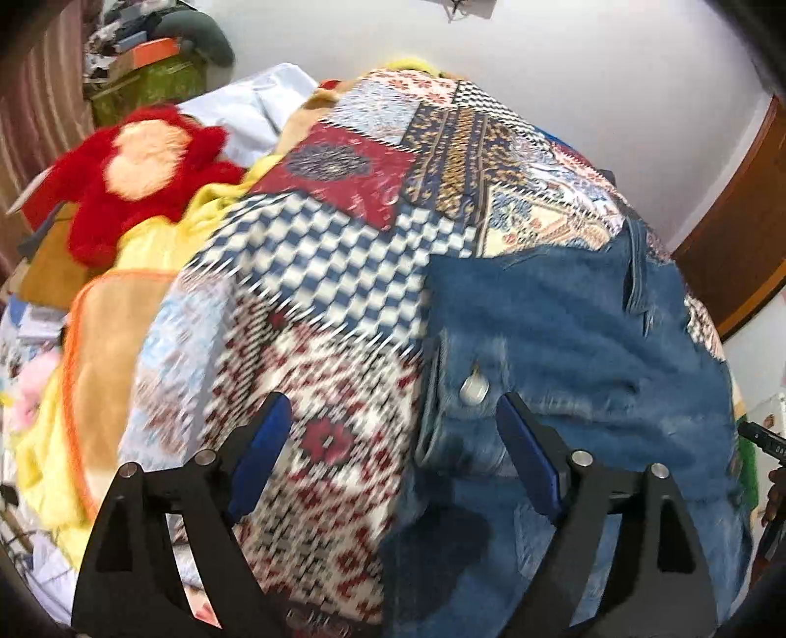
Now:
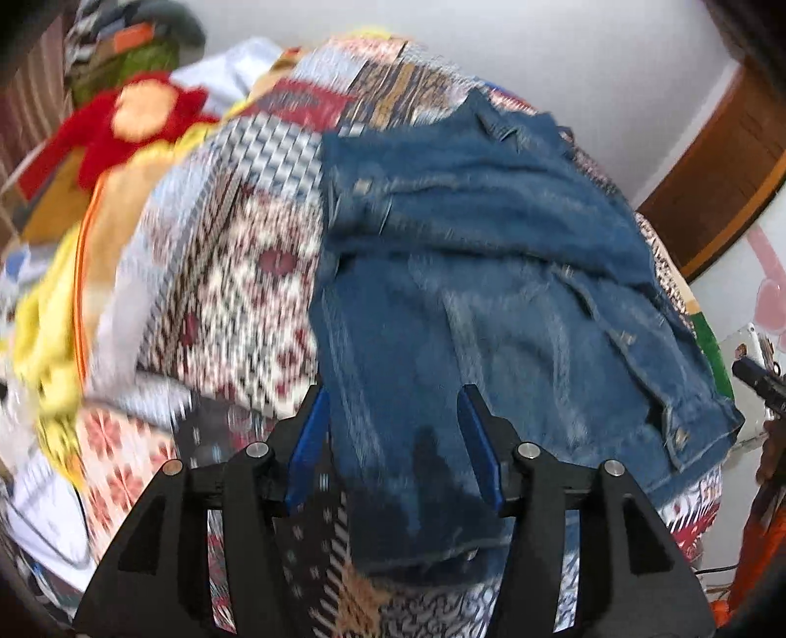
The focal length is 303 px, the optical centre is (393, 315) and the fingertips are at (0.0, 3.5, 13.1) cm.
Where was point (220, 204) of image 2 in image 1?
[243, 350]
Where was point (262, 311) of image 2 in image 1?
[315, 510]
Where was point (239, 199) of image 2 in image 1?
[268, 335]
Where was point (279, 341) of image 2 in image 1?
[338, 542]
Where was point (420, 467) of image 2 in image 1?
out of view
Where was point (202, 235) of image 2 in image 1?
[223, 405]
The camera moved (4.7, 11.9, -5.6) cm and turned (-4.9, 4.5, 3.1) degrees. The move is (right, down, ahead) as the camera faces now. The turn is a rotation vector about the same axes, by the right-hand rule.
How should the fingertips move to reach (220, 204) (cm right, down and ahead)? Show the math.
Same point in image 1: (243, 350)
Lens distortion: too large to triangulate
Estimated depth ≈ 23.6 cm
Right of the camera ≈ -16.2 cm
Down from the camera ≈ -10.5 cm
From the fingertips = (right, down, depth) - fingertips = (-16.2, -10.5, 23.6) - (0.0, 3.5, 13.1) = (-16.2, -14.0, 10.5) cm
Is that point where the fingertips would close? no
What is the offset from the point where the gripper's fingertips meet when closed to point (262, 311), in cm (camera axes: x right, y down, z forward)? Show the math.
Same point in image 1: (315, 510)
Lens distortion: too large to triangulate
Estimated depth ≈ 22.6 cm
Right of the camera ≈ -10.5 cm
Down from the camera ≈ -0.4 cm
From the fingertips = (right, down, depth) - fingertips = (-10.5, -0.4, 22.6) - (0.0, 3.5, 13.1) = (-10.5, -3.9, 9.5) cm
Is that point where the fingertips would close? no
